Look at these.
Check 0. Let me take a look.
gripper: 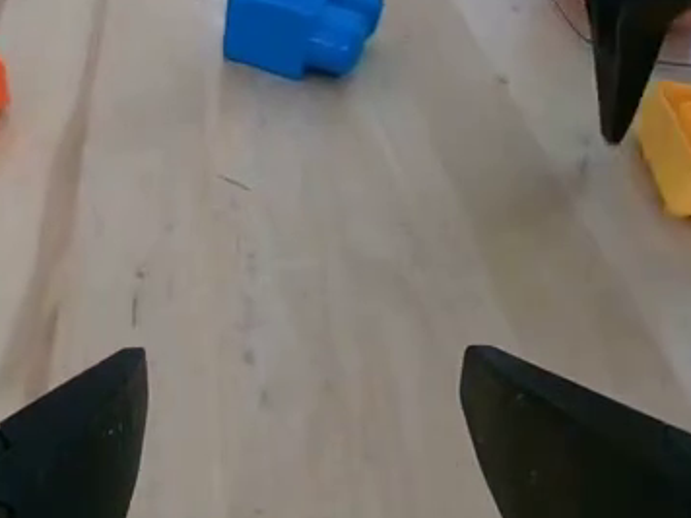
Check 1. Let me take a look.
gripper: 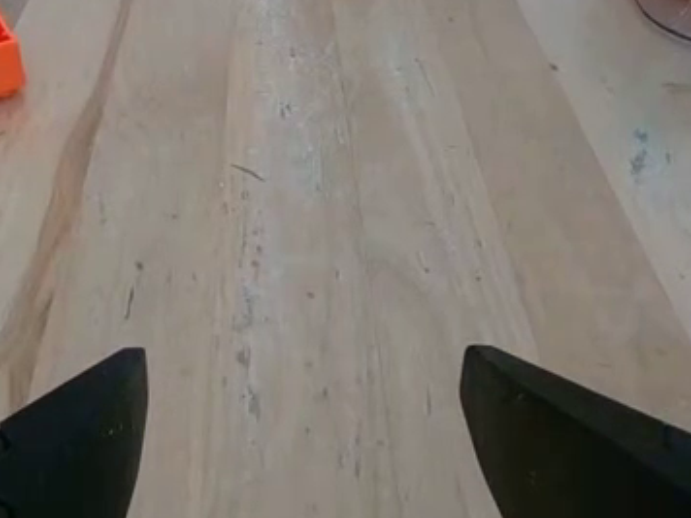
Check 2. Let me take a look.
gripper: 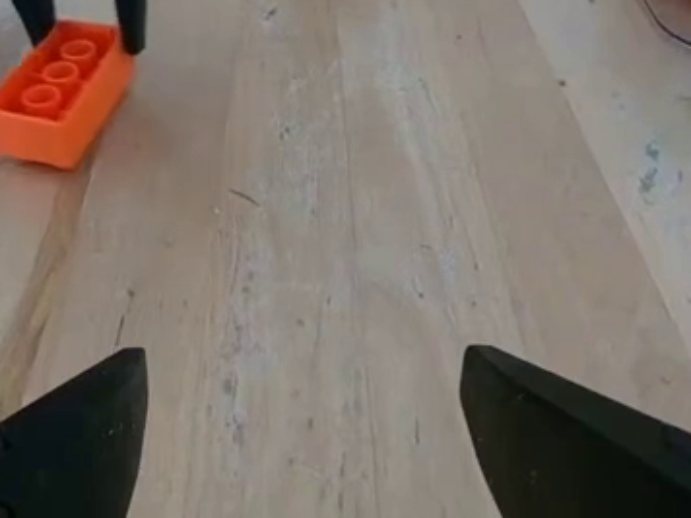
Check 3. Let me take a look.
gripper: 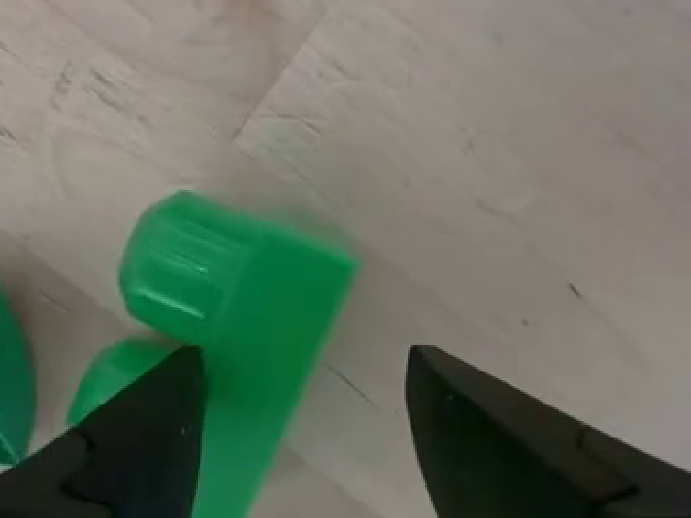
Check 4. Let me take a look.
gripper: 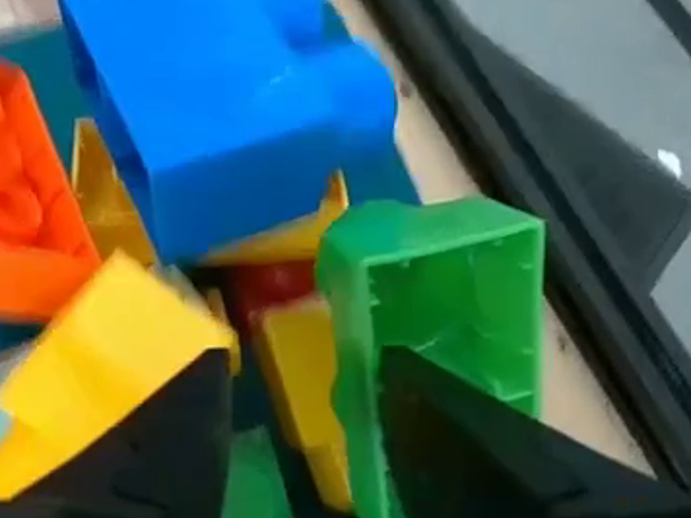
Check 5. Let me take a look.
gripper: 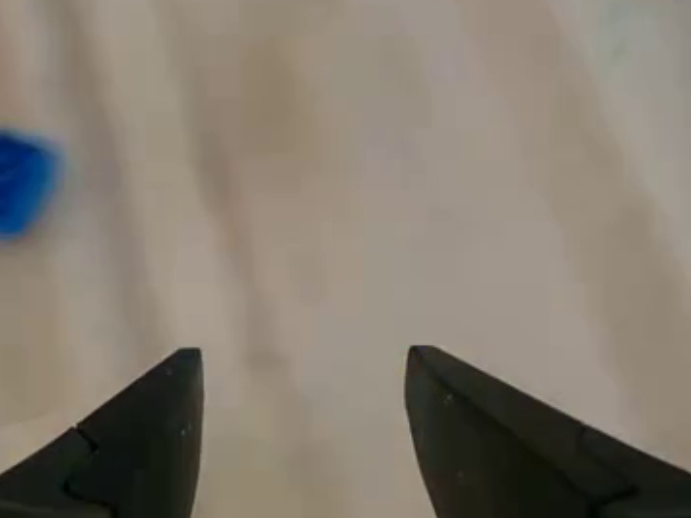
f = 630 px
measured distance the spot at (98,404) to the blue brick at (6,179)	4.4 in
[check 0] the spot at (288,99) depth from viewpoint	10.6 in
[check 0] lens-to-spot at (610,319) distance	8.7 in
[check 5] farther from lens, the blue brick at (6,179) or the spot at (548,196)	The spot at (548,196)
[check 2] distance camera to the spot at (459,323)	7.7 in
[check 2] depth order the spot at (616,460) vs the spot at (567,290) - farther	The spot at (567,290)
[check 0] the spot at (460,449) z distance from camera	6.9 in
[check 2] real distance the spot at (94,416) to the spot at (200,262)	4.9 in
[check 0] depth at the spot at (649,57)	9.5 in
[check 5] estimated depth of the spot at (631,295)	12.0 in
